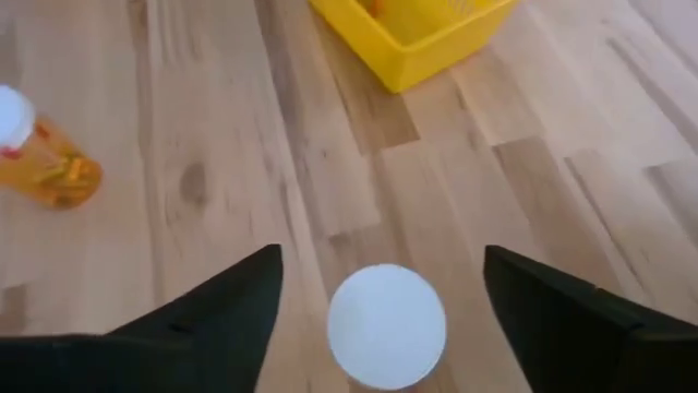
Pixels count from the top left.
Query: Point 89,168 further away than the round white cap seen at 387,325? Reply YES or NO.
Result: YES
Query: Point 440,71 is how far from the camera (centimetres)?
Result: The depth is 26.9 cm.
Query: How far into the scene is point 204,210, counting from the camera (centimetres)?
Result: 22.2 cm.
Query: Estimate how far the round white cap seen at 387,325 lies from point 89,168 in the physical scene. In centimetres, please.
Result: approx 21.3 cm
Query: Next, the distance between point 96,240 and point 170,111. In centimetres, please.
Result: Straight line: 10.0 cm.
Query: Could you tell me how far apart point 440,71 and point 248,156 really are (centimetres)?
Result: Looks like 15.6 cm.
